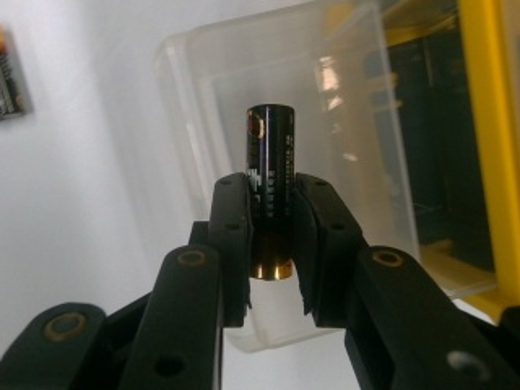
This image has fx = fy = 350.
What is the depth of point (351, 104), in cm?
20.7
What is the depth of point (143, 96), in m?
0.214
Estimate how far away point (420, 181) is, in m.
0.216
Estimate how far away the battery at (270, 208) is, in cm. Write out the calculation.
Real size ~ 5.0 cm
Endpoints: (270, 104), (270, 278)
Size in pixels = 278 - 104 = 174 px
Depth = focal length * real size / size in pixels = 350 * 5.0 / 174 = 10.1 cm
